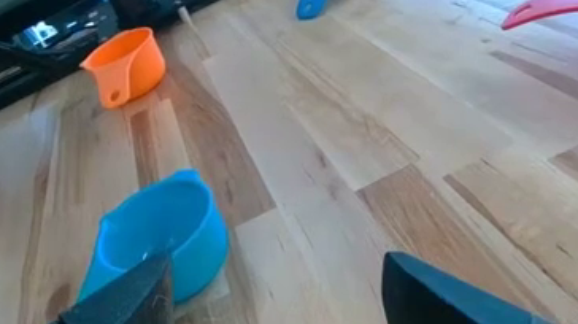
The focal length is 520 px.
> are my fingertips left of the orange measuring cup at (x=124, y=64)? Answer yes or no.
no
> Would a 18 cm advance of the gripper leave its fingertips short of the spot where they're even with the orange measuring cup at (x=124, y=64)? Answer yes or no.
yes
